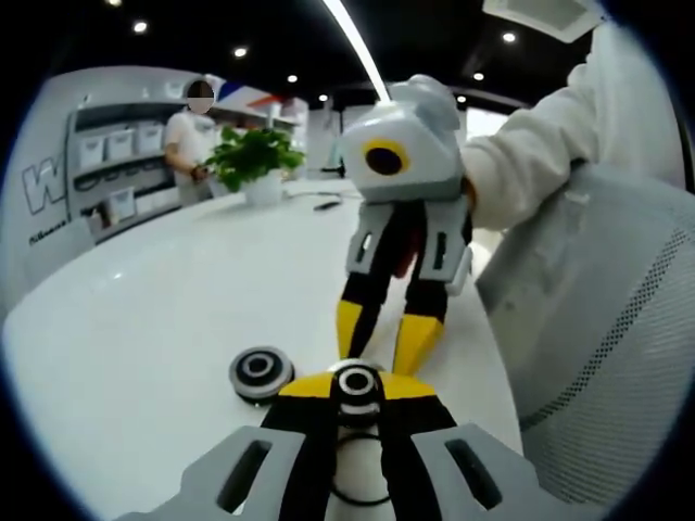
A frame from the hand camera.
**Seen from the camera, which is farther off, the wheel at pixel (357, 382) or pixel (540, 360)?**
pixel (540, 360)

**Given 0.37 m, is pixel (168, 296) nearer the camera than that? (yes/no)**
yes

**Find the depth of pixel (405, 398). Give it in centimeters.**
8.3 cm

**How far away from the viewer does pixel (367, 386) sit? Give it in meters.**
0.107 m

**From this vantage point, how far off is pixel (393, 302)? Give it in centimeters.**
22.7 cm

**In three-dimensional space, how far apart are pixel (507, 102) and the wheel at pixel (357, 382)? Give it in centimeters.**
543.8 cm

